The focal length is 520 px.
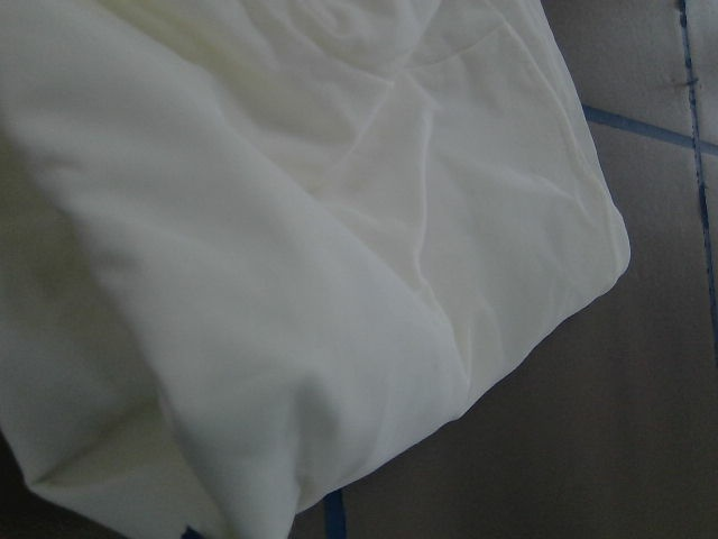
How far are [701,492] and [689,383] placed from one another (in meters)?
0.086

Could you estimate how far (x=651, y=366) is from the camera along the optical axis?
37.5cm

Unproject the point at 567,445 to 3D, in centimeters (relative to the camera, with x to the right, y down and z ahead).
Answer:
(12.3, 10.2, 30.8)

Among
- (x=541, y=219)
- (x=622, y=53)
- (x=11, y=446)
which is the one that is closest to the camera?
(x=11, y=446)

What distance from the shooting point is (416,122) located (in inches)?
9.57

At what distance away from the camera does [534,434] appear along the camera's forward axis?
0.953ft

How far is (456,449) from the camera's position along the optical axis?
0.833 feet

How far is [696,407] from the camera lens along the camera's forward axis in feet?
1.355

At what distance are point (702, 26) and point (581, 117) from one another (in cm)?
27.8

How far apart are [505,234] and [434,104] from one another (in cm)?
7.6

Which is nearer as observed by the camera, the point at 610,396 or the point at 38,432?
the point at 38,432

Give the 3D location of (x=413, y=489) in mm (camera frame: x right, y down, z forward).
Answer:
(24, 98, 236)

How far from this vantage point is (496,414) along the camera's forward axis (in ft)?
0.898

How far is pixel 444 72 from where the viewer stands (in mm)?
260

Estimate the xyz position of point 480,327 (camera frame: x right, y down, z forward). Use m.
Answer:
(0.060, 0.027, 0.259)

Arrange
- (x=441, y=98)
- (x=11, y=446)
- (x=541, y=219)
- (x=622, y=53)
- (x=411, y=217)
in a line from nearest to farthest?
(x=11, y=446)
(x=411, y=217)
(x=441, y=98)
(x=541, y=219)
(x=622, y=53)

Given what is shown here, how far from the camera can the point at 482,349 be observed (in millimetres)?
259

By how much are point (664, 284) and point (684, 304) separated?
3.6 cm

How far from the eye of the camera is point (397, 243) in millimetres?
228

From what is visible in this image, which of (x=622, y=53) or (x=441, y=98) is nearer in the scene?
(x=441, y=98)

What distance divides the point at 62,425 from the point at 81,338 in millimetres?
26

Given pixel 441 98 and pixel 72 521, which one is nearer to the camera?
pixel 72 521

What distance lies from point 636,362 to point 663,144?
0.180 meters
